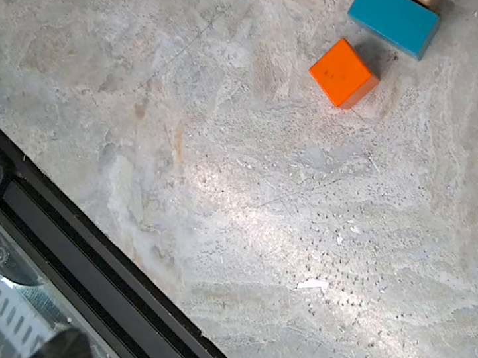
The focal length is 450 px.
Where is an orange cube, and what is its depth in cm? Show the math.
Location: (342, 74)
Edges: (325, 54), (361, 99)
Apparent size = sqrt((361 - 325)**2 + (99 - 54)**2) = 58 px
True size ~ 3.5 cm
Distance from the camera = focal length * true size / apparent size = 450 * 3.5 / 58 = 27.2 cm
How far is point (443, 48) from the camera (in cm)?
28.6
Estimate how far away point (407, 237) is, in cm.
28.6
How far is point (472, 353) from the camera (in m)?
0.272
